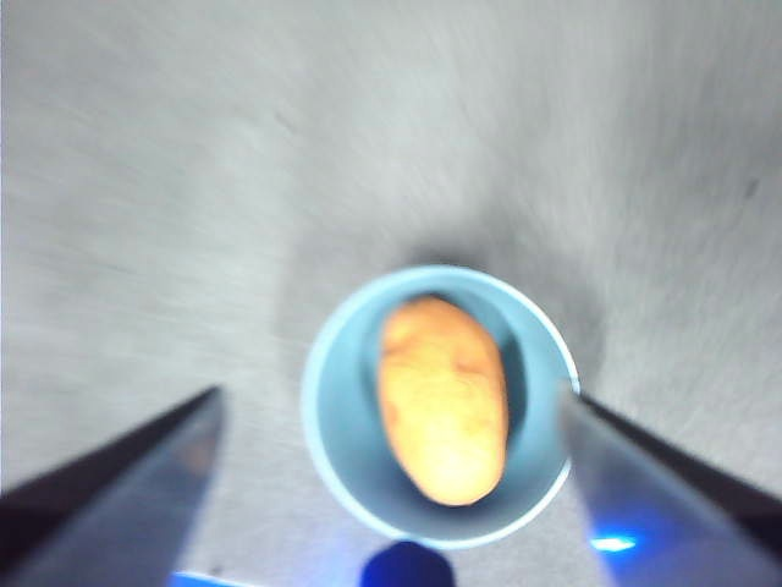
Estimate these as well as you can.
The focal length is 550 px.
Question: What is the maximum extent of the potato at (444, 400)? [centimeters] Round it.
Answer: It measures roughly 9 centimeters.

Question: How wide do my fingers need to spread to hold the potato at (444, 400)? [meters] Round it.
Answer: 0.06 meters or so.

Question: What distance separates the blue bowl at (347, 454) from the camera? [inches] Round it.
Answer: Approximately 10 inches.

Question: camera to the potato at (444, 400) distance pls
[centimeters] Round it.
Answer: 24 centimeters from the camera.

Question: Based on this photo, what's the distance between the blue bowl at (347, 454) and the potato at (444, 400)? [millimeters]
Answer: Best guess: 58 millimeters.

